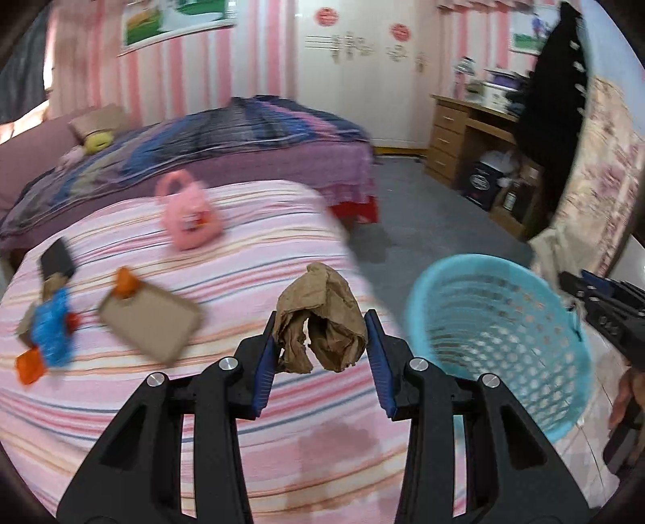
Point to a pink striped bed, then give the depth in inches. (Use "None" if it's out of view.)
(302, 423), 6 in
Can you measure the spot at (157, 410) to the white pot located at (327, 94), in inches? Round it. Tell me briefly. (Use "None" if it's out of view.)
None
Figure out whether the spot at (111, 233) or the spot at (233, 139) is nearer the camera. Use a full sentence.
Depth-wise, of the spot at (233, 139) and the spot at (111, 233), the nearer is the spot at (111, 233).
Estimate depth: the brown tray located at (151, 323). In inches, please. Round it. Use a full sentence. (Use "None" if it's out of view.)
Measured from the camera, the brown tray located at (151, 323) is 8 in away.
